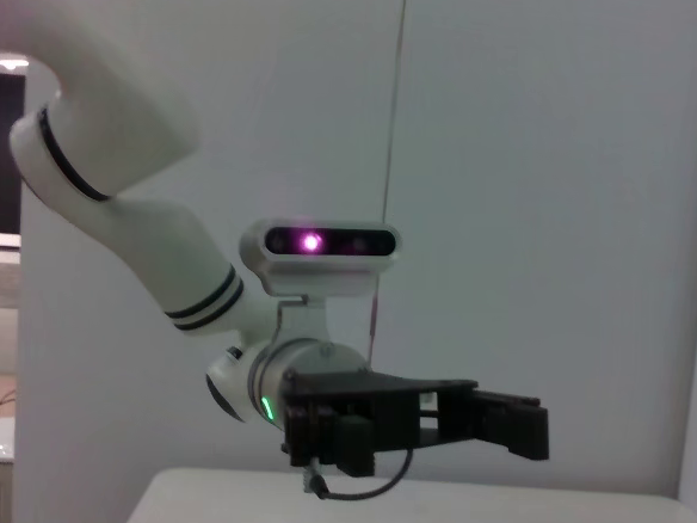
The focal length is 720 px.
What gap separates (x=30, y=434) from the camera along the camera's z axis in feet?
2.541

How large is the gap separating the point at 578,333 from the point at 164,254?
499 mm

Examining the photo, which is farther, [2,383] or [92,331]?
[2,383]

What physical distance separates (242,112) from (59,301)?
0.271m

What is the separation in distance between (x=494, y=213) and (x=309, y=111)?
22.0 cm

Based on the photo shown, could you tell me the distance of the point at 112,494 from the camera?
0.785 m

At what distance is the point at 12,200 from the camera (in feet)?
16.134

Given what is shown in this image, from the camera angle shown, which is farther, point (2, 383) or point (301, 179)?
point (2, 383)

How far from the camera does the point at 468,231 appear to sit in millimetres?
765

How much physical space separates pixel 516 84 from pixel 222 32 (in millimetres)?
300

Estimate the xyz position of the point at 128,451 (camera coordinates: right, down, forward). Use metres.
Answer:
(-0.235, 0.204, 0.779)

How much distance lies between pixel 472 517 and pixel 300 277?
0.367 meters

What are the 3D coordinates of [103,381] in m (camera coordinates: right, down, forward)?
(-0.257, 0.126, 0.768)

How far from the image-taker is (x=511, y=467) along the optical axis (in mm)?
804

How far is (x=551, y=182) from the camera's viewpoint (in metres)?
0.763

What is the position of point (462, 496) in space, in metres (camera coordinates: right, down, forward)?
(0.118, 0.243, 0.746)

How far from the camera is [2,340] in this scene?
3514 millimetres

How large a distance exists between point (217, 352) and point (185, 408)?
71 mm

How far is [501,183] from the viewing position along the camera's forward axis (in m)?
0.759

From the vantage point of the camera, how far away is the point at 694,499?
0.765m
